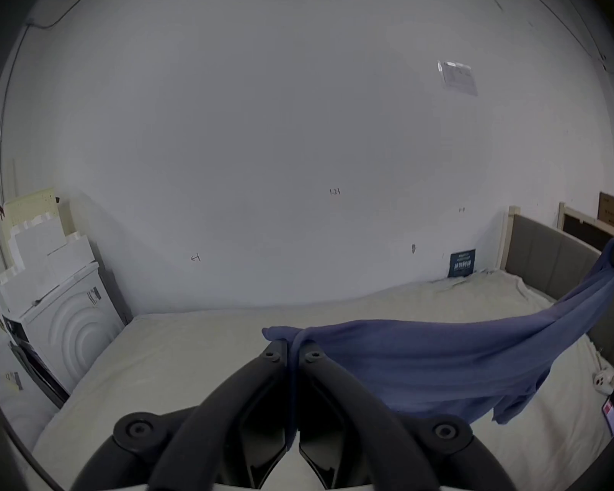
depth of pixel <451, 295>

80.3 centimeters

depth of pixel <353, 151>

77.2 centimeters

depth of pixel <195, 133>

71.8 centimeters

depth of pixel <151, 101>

64.0 centimeters

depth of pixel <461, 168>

79.6 centimeters

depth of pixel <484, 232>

90.1 centimeters

